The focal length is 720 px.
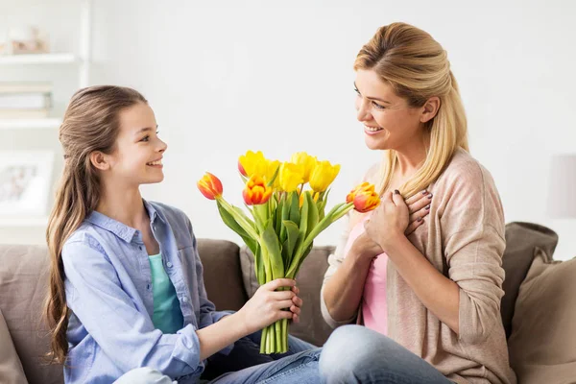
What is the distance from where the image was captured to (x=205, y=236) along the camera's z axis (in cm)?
373

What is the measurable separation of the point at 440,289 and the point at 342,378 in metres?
0.35

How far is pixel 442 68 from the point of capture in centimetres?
178

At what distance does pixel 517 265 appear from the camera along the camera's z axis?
2.20 metres

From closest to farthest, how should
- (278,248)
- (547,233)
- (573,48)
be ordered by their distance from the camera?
(278,248), (547,233), (573,48)

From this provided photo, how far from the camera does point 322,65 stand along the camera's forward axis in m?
3.59

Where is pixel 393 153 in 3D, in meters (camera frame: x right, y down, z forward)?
(0.29, -0.11, 1.98)

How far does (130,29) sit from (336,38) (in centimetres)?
110

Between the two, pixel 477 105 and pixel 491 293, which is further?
pixel 477 105

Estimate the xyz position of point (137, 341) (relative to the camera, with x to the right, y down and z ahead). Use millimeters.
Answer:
(-331, 329, 1585)

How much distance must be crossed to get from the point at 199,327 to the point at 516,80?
215 centimetres

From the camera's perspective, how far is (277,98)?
3.66m

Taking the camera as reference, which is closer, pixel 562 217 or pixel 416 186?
pixel 416 186

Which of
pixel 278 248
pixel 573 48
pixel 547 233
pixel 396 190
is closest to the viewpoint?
pixel 278 248

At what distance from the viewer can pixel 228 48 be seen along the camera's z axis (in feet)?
12.1

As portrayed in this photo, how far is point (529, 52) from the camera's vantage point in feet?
11.0

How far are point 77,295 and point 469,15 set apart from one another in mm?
2433

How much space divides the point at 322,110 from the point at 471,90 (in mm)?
732

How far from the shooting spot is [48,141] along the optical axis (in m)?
3.94

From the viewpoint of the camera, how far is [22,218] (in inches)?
146

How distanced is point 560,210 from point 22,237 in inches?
110

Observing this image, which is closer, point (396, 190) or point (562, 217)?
point (396, 190)

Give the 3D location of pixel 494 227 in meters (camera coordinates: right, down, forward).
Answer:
(0.49, 0.08, 1.71)
